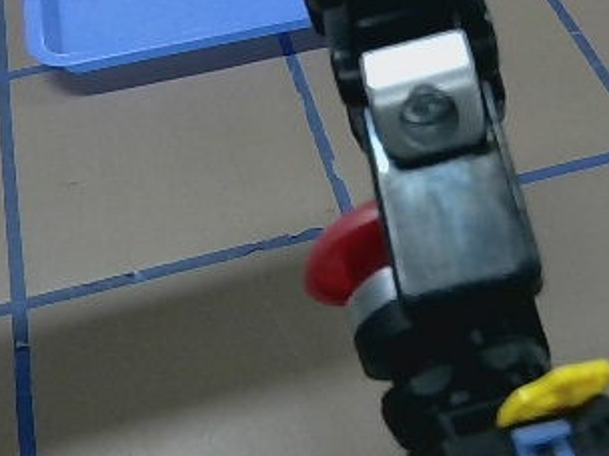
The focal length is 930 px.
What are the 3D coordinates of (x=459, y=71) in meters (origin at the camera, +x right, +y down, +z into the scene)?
(0.043, -0.044, 0.254)

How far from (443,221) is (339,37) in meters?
0.060

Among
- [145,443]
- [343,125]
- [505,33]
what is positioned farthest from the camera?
[505,33]

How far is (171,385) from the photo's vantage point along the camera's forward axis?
1.986 feet

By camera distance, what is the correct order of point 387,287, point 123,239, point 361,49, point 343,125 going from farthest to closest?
1. point 343,125
2. point 123,239
3. point 387,287
4. point 361,49

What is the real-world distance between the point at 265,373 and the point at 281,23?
0.320m

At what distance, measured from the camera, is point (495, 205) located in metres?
0.250

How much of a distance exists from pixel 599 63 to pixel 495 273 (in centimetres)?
56.0

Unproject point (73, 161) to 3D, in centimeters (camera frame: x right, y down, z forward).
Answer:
(-17.9, -5.2, 73.4)

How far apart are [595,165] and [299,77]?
0.252 meters

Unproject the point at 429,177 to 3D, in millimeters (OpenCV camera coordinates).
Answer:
(35, -14, 254)

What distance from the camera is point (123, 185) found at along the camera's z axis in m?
0.713

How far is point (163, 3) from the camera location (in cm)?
84.2

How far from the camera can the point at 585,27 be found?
30.62 inches

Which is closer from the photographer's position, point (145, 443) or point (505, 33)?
point (145, 443)

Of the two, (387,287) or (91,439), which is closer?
(387,287)

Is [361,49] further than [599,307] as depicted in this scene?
No

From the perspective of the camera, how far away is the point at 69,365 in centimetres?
62.1

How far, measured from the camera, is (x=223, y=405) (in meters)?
0.592

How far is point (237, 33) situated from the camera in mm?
778

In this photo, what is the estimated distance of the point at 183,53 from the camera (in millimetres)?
799

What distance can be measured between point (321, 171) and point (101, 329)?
7.80 inches

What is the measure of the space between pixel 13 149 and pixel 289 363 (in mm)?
302
